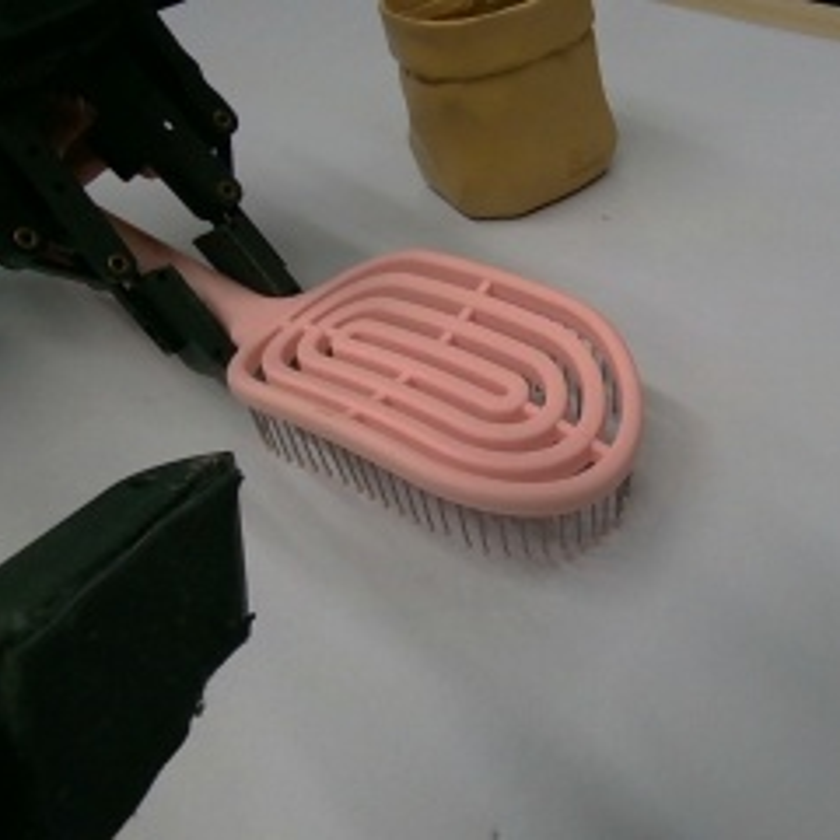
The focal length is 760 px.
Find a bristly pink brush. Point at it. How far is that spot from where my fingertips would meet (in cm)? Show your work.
Where the fingertips would meet: pixel (594, 464), depth: about 11.2 cm
Bristly pink brush: pixel (435, 379), depth: about 19.8 cm
Ahead = object depth - fingertip depth = 19.8 - 11.2 = 8.6 cm
Right of the fingertips: about -3.4 cm
Down from the fingertips: about -1.7 cm
Straight-line distance = sqrt(ahead^2 + right^2 + down^2) = sqrt(8.6^2 + (-3.4)^2 + (-1.7)^2) = 9.4 cm
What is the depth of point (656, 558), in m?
0.192
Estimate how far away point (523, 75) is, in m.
0.273
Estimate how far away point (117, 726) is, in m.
0.065
